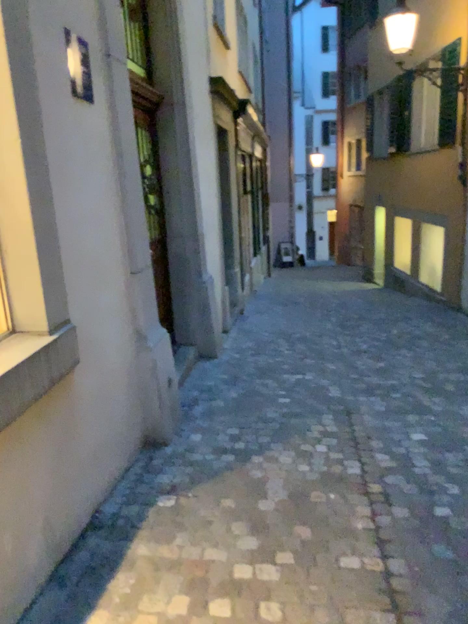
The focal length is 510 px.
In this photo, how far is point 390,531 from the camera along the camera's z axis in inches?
88.9

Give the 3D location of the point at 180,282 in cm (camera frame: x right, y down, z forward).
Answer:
(-51, -22, 495)

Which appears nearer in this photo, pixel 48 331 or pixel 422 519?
pixel 48 331

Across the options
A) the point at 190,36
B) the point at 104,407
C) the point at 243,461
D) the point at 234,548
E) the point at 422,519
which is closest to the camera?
the point at 234,548

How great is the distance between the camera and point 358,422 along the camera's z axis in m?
3.52

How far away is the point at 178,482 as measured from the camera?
2.71 m

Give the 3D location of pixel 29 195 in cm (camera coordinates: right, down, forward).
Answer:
(-76, -41, 190)

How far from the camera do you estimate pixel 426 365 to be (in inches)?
189

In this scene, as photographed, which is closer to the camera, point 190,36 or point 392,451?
point 392,451

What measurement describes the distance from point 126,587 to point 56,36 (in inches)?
86.6

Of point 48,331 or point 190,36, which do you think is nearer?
point 48,331

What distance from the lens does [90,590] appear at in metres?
1.90

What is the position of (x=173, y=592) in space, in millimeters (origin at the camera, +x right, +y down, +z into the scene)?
(-220, 1056, 1886)

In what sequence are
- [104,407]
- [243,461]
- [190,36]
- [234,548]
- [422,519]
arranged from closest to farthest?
[234,548] < [422,519] < [104,407] < [243,461] < [190,36]

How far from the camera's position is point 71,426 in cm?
217

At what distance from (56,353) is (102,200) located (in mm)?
951

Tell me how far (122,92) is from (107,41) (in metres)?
0.26

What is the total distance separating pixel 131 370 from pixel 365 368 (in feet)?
8.26

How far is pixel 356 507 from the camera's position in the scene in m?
2.45

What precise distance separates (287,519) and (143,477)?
0.84 m

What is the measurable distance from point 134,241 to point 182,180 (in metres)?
1.87

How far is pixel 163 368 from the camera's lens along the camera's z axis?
10.8 feet

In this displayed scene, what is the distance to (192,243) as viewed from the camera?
4.87m
